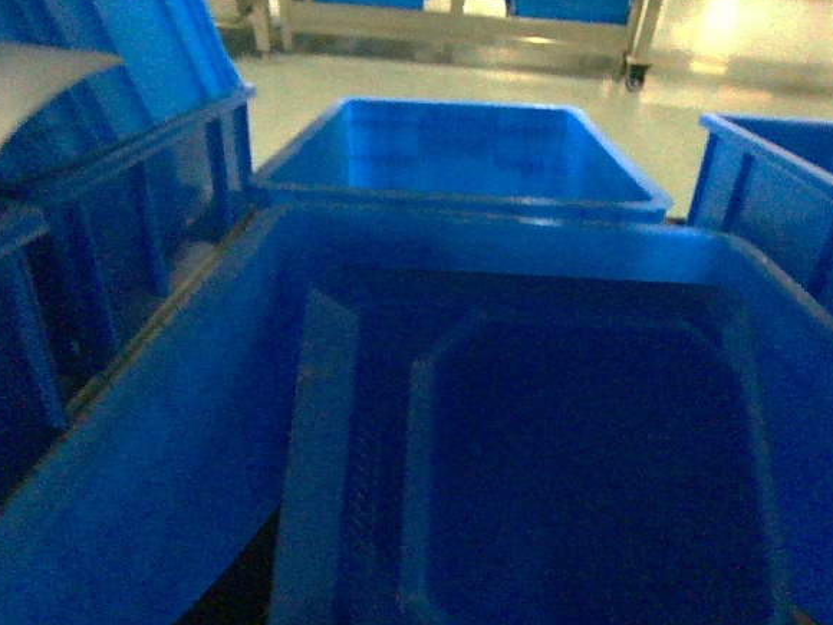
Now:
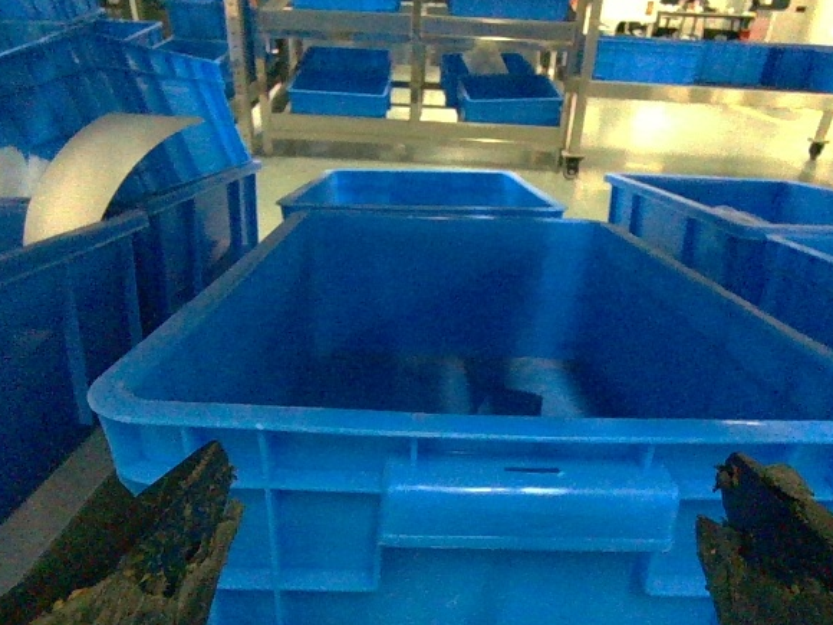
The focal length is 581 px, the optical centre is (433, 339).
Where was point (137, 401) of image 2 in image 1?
out of view
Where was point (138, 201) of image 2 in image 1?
[43, 179]
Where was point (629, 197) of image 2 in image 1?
[736, 155]
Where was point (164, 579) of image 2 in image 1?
on the gripper
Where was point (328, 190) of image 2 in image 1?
[337, 129]
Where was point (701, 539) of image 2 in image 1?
on the gripper
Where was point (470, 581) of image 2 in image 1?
out of view
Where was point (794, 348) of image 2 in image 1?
out of view
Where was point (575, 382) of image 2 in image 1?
hidden
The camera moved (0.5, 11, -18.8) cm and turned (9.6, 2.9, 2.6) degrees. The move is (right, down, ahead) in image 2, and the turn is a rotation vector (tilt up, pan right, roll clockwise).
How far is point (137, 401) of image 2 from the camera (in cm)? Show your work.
Same point in image 1: out of view, so can't triangulate
Estimated depth ≈ 20.0 cm
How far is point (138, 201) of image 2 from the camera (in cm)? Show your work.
Same point in image 1: (43, 179)
Lens distortion: small
With the camera's turn undone = (43, 179) rotated by (-9.6, -2.9, -2.6) degrees = (6, 295)
Shift in x = 6 - 138 = -132 px
Pixels from centre = 6 - 433 = -427 px
Depth = (focal length · move right - pixels from centre · move ahead) / shift = (581 · 0.5 - (-427) · (-18.8)) / (-132) = (290.5 - 8027.6) / (-132) = -7737.1 / (-132) = 58.6 cm
